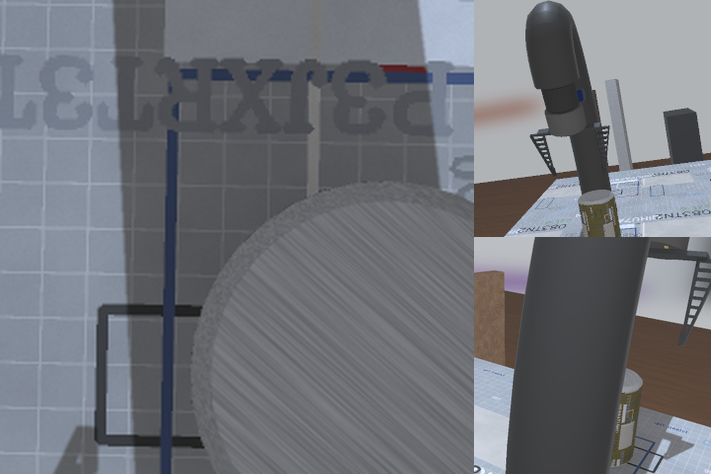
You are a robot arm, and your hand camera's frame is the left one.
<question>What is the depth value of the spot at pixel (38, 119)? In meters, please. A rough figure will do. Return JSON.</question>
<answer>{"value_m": 0.30}</answer>
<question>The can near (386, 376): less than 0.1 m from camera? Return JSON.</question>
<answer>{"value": false}</answer>
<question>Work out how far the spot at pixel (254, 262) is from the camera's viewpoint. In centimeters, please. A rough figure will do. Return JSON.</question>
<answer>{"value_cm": 19}</answer>
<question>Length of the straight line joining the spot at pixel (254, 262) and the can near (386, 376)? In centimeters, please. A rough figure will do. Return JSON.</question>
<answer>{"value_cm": 3}</answer>
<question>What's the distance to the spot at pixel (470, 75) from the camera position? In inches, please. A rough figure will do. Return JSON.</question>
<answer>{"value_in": 12}</answer>
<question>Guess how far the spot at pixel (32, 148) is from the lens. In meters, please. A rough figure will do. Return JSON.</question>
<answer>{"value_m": 0.30}</answer>
